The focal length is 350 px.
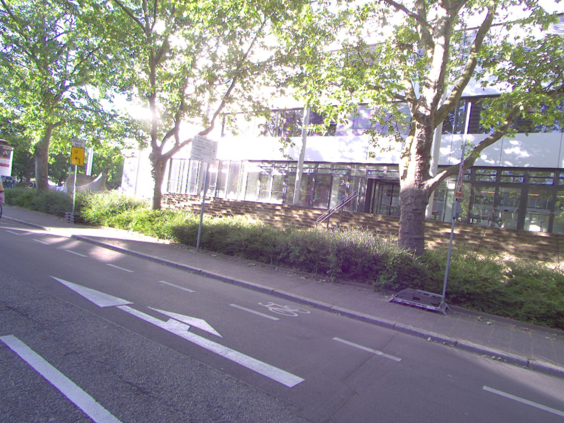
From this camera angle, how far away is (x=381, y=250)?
333 inches

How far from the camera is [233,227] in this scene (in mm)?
12462

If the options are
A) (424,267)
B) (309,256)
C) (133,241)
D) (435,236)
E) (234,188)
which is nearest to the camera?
(424,267)

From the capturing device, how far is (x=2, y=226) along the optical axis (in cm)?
1301

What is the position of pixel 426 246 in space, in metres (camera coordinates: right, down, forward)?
(3.66, 0.85, 8.71)

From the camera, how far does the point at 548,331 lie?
6212 mm

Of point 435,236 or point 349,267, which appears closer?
point 349,267

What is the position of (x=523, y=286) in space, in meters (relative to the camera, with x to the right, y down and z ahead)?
(5.18, 1.55, 7.24)

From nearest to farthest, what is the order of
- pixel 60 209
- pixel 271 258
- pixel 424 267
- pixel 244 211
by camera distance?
pixel 424 267 → pixel 271 258 → pixel 60 209 → pixel 244 211

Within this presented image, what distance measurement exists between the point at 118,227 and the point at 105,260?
6.07 m

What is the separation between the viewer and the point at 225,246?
1114 cm

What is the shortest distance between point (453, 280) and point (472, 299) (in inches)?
21.0

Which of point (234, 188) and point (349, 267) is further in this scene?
point (234, 188)

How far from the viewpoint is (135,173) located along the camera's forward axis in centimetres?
3659

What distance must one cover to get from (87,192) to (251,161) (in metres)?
12.4

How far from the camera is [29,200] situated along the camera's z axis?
1934 centimetres

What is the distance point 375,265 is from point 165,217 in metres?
8.35

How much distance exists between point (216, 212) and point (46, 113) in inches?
360

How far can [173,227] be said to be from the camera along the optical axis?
12598mm

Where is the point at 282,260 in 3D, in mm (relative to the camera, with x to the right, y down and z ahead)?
(12, 1326, 9963)

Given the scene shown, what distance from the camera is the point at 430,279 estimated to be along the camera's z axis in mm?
7617

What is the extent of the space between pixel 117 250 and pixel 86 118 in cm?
1675
